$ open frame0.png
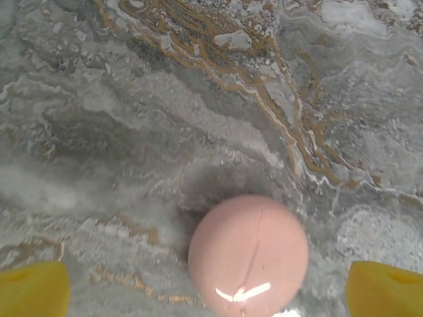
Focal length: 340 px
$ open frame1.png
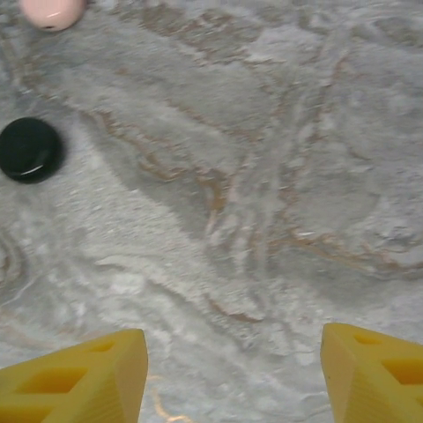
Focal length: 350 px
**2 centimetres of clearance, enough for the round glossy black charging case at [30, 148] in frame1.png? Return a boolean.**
False

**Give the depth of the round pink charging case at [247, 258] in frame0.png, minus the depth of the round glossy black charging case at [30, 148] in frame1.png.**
-11.9 centimetres.

